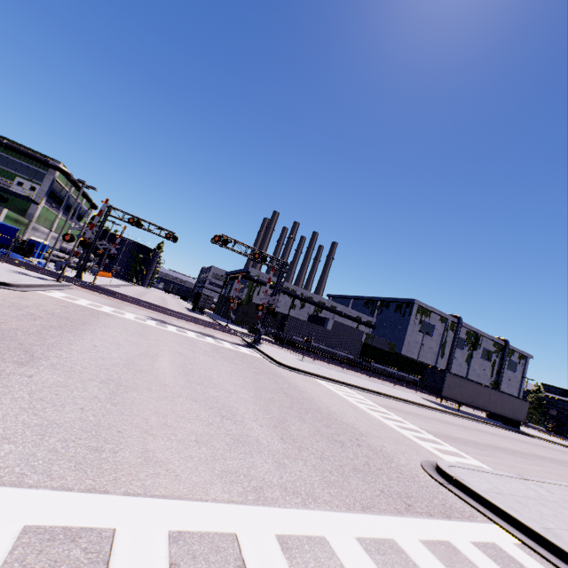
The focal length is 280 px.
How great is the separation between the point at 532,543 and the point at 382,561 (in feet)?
15.2

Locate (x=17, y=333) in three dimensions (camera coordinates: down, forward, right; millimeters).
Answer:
(1415, 8156, -7659)

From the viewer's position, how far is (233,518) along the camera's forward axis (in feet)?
12.6

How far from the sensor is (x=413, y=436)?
1254cm

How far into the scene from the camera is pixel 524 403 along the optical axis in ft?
116

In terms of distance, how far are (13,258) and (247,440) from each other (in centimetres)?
3327

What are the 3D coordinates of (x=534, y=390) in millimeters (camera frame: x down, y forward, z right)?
(24641, 65438, 57769)

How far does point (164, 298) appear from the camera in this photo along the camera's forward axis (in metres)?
63.0

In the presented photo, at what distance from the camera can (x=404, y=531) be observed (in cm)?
496

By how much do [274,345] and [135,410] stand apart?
26817 mm

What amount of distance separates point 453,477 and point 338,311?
51235 mm

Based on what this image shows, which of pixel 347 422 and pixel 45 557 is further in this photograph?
pixel 347 422

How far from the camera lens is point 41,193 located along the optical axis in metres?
42.4

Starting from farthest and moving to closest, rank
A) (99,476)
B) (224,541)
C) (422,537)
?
(422,537)
(99,476)
(224,541)

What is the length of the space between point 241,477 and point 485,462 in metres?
12.6

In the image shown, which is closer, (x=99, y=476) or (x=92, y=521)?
(x=92, y=521)

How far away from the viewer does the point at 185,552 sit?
10.2ft

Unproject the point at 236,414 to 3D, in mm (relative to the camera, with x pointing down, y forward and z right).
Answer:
(3560, 7723, -1291)

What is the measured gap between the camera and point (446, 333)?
2299 inches

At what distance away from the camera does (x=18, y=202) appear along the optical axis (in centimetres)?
4153

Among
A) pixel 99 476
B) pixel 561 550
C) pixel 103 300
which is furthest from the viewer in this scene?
pixel 103 300

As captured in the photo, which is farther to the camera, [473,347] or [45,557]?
[473,347]

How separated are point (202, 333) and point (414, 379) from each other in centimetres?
3614
